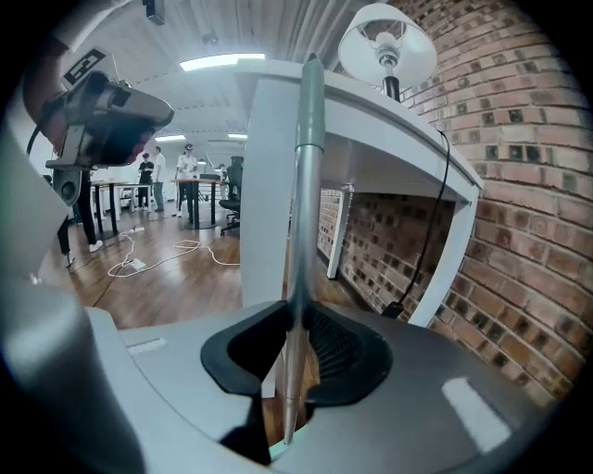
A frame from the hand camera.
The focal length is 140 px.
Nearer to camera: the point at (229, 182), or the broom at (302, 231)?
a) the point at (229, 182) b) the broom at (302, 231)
b
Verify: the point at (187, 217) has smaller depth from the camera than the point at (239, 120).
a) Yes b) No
a
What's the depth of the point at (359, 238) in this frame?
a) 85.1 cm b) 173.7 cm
a
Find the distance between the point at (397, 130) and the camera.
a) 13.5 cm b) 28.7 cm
a
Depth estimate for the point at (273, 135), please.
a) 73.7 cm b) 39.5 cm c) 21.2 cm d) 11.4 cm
d
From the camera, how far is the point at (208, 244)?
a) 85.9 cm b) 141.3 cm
b
